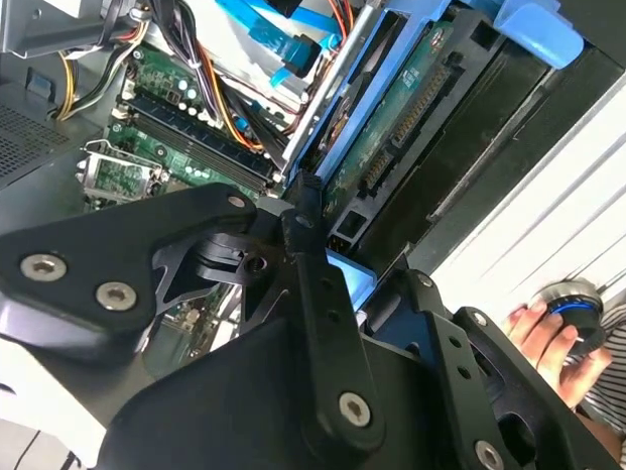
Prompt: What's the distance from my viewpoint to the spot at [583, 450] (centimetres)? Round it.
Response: 8 cm

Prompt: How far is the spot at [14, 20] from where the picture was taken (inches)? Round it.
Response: 8 in

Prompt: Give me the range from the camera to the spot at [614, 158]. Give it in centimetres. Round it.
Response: 35 cm

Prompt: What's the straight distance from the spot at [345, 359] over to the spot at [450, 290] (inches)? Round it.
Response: 16 in

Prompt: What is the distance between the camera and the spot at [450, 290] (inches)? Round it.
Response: 18 in

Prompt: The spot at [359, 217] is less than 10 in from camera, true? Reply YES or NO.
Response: YES

